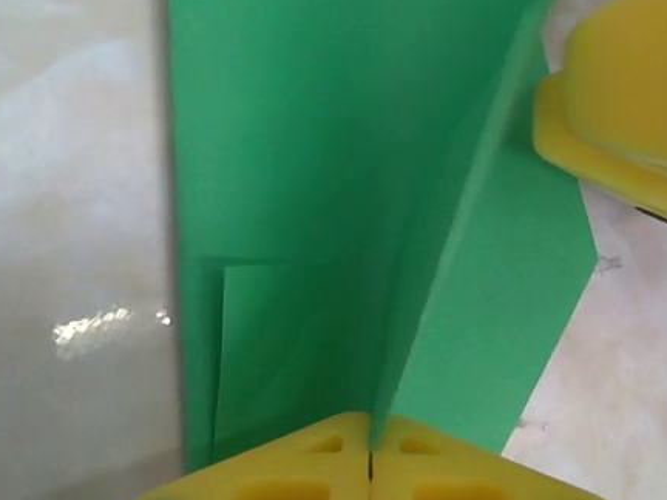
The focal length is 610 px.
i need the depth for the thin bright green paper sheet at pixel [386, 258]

approximately 11.3cm

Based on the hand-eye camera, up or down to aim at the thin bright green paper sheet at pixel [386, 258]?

up

